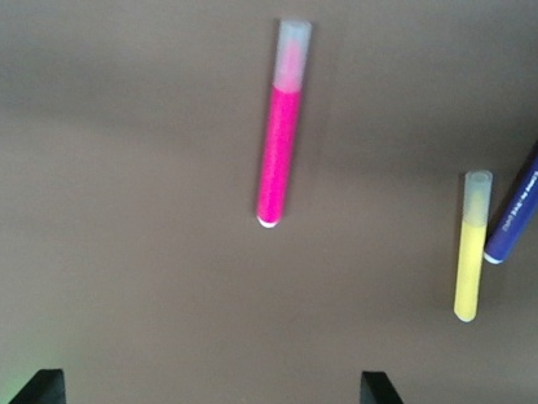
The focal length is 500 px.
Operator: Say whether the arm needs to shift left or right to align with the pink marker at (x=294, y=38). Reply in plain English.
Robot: To center on the pink marker at (x=294, y=38), the arm must translate right.
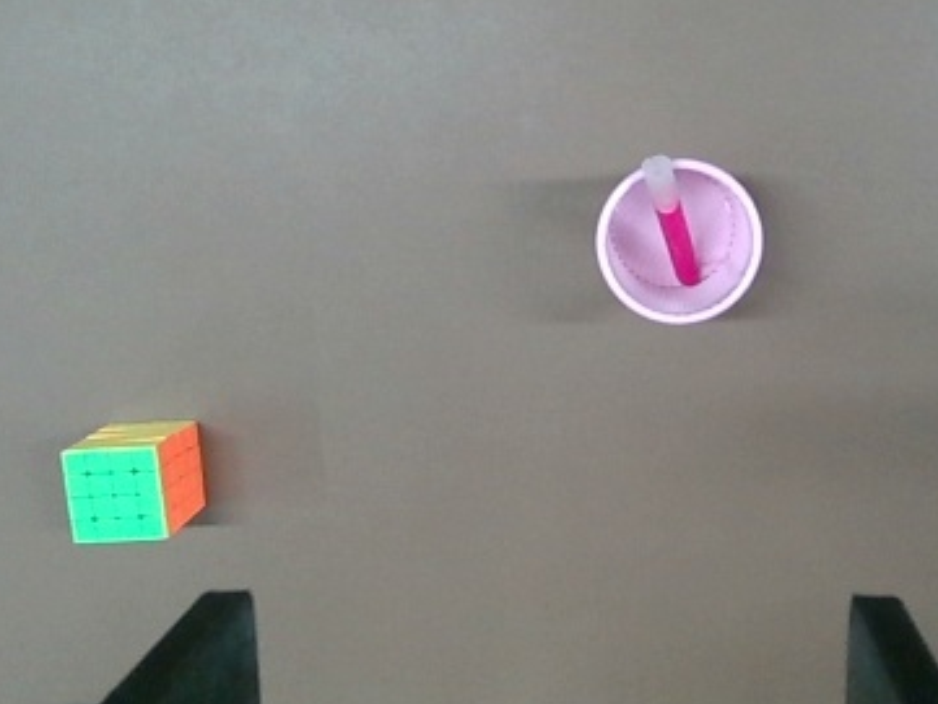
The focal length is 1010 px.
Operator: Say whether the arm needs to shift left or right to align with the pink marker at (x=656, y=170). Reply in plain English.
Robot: To center on the pink marker at (x=656, y=170), the arm must translate right.
